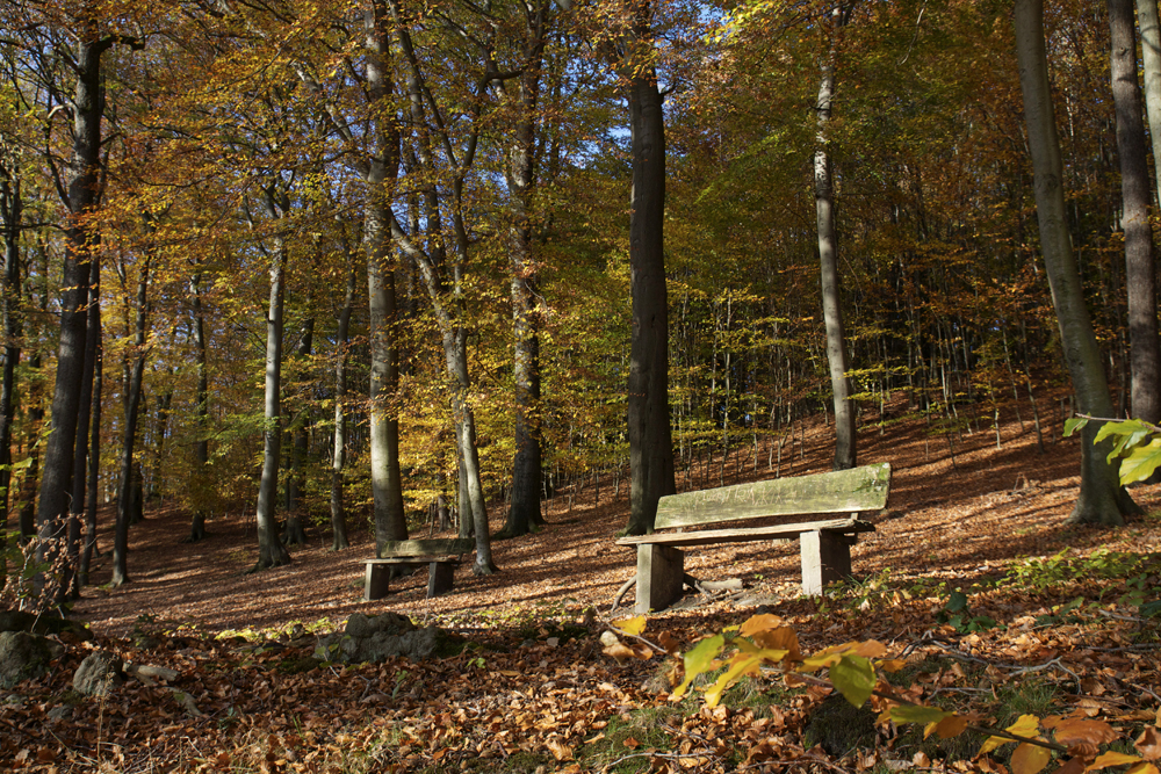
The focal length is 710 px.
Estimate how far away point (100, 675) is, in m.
3.922
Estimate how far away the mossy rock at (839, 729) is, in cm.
255.1
